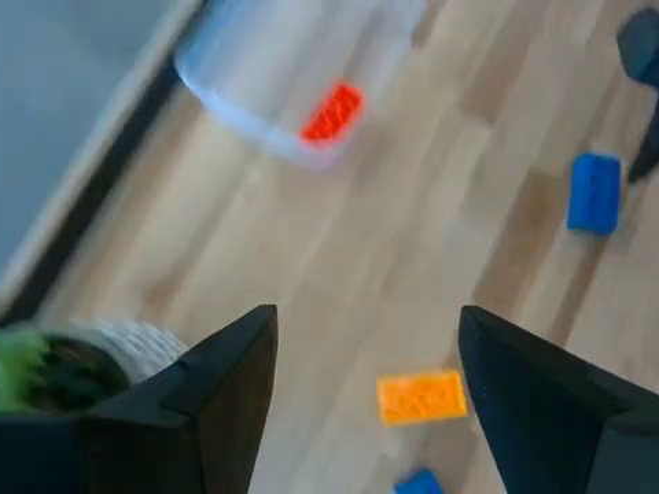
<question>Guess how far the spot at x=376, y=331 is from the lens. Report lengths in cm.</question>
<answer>Roughly 36.1 cm.</answer>
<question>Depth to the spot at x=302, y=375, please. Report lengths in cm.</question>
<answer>Roughly 35.5 cm.</answer>
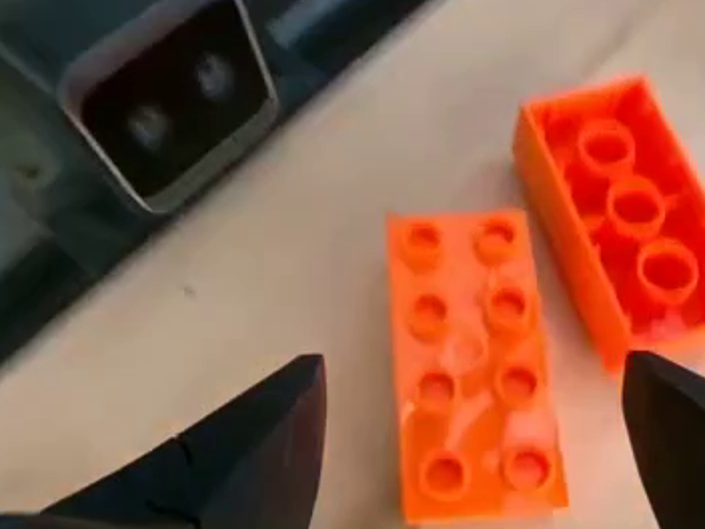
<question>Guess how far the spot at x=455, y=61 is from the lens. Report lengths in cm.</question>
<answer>Roughly 18.9 cm.</answer>
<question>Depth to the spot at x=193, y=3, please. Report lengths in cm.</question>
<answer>Roughly 13.1 cm.</answer>
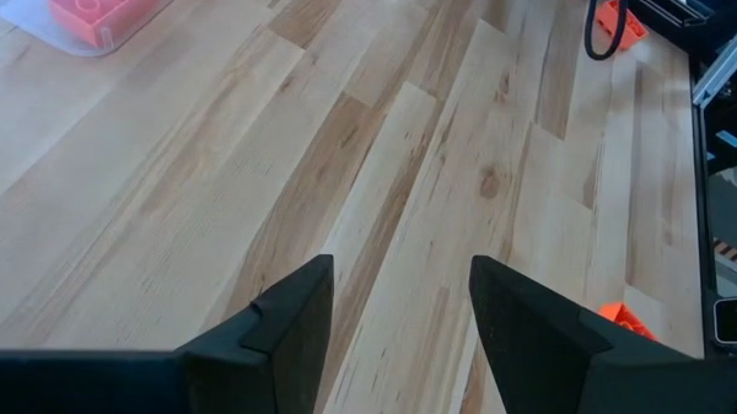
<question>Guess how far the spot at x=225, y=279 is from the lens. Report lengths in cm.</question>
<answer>Roughly 24.5 cm.</answer>
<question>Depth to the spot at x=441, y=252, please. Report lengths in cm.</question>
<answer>Roughly 30.4 cm.</answer>
